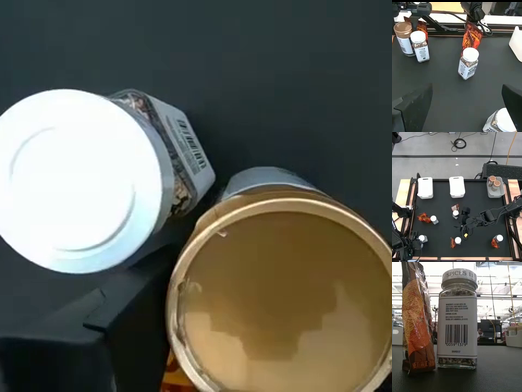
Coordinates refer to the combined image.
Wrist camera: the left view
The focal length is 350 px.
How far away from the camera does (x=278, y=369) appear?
0.082 m

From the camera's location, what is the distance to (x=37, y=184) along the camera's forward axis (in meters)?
0.087

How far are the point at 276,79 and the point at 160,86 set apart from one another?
0.059m

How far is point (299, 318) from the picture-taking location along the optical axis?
0.263 feet

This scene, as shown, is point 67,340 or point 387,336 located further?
point 387,336

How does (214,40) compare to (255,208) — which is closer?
(255,208)

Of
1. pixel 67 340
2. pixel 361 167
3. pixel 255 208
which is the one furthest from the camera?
pixel 361 167

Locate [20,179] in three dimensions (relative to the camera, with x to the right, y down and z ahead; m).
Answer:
(-0.040, -0.004, 0.088)

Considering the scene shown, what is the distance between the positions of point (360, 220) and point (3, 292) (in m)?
0.205

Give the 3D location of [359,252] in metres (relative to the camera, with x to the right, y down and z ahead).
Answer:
(0.037, 0.013, 0.076)

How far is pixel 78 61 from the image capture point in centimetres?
18.8

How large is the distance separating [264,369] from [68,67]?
0.559 feet

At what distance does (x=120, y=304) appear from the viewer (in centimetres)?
6.8

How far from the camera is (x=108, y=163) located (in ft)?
0.275

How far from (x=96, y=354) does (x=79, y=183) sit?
0.134 feet

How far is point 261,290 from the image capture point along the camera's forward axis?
0.080 meters

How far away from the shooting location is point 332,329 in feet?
0.258
